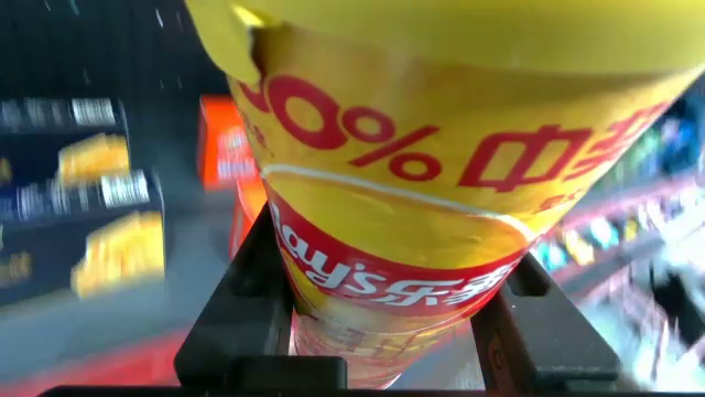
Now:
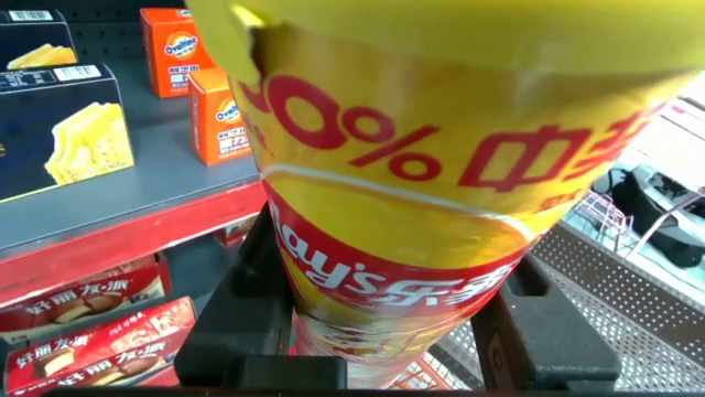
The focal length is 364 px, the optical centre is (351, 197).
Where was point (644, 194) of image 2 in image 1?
[698, 310]
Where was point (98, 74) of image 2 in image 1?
[146, 184]
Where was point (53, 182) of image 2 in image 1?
[75, 286]
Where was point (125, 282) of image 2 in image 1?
hidden
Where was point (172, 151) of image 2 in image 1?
[205, 253]
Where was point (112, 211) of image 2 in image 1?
[129, 327]
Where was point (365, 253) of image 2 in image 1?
on the gripper
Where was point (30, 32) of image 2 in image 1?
[91, 125]
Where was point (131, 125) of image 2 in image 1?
[169, 216]
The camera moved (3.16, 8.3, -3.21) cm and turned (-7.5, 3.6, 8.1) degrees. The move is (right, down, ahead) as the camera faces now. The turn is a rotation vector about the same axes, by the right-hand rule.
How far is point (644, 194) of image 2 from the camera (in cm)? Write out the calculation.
Match in image 1: (698, 310)
Lens distortion: small
With the camera's turn undone = (698, 310) rotated by (7.5, -3.6, -8.1) degrees = (658, 211)
Parallax in y = 211 - 194 = 17 px
Pixels from centre = 211 - 197 = 14 px
Depth = (focal length * move down - pixels from centre * move ahead) / parallax = (364 * 8.3 - 14 * (-3.21)) / 17 = (3021.2 - (-44.94)) / 17 = 3066.14 / 17 = 180.4 cm
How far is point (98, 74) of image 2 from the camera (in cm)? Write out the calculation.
Match in image 1: (146, 184)
Lens distortion: small
With the camera's turn undone = (146, 184) rotated by (7.5, -3.6, -8.1) degrees = (110, 167)
Parallax in y = 167 - 74 = 93 px
Pixels from centre = 167 - 197 = -30 px
Depth = (focal length * move down - pixels from centre * move ahead) / parallax = (364 * 8.3 - (-30) * (-3.21)) / 93 = (3021.2 - 96.3) / 93 = 2924.9 / 93 = 31.5 cm
